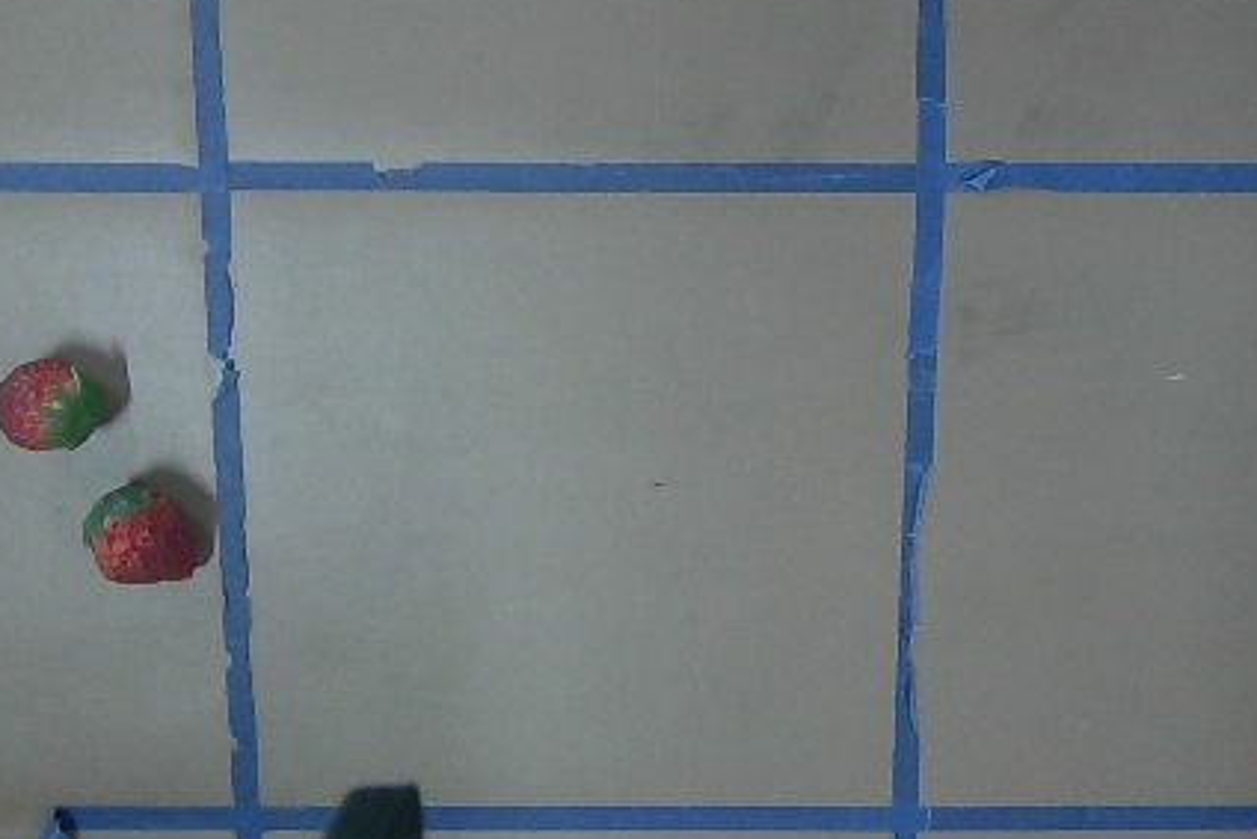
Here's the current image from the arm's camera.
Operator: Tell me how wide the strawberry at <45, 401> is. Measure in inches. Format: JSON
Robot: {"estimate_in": 1.2}
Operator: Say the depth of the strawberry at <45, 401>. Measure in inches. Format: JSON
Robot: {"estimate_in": 17.9}
